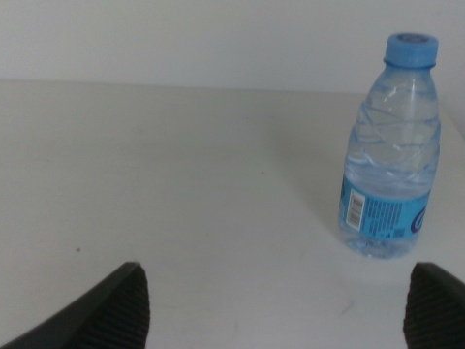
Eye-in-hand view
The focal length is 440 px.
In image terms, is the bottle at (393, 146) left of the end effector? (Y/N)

N

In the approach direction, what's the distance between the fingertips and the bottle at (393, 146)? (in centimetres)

18.4cm

